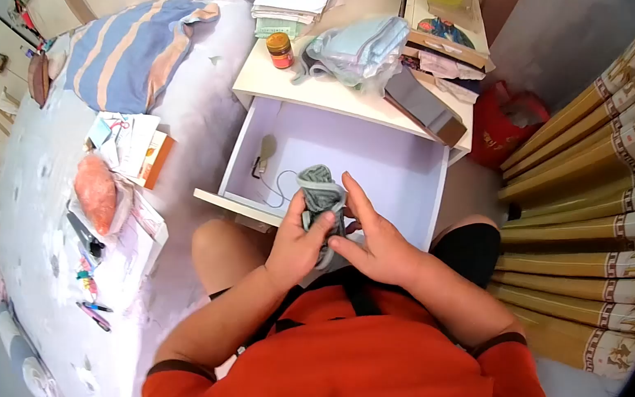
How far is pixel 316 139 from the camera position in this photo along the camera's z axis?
57.0 centimetres

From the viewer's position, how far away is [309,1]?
1.307 ft

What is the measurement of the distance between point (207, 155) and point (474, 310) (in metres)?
0.553

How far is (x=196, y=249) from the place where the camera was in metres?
0.433

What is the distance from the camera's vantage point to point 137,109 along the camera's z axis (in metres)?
0.411

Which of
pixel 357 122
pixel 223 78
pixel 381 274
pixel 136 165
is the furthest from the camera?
pixel 357 122

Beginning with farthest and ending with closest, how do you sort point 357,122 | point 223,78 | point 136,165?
1. point 357,122
2. point 223,78
3. point 136,165

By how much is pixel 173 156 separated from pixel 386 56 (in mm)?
424

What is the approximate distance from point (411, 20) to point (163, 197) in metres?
0.576

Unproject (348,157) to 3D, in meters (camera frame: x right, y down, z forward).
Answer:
(0.071, -0.093, 0.560)

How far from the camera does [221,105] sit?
486 millimetres

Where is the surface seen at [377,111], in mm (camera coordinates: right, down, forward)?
(106, -149, 411)

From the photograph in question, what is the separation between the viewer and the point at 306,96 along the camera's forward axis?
426mm

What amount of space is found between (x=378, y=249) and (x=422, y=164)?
0.337 m

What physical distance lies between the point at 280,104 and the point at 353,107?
23.9 cm

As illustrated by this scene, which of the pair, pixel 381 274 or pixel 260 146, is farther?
pixel 260 146

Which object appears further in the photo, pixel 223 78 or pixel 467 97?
pixel 223 78

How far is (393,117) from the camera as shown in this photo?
1.329 ft

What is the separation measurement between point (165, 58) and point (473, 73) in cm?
64.3

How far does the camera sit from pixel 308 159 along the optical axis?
0.563m

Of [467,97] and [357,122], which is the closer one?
[467,97]

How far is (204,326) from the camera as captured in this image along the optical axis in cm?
26.2

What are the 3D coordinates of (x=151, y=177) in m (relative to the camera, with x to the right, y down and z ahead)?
(-0.305, -0.033, 0.390)
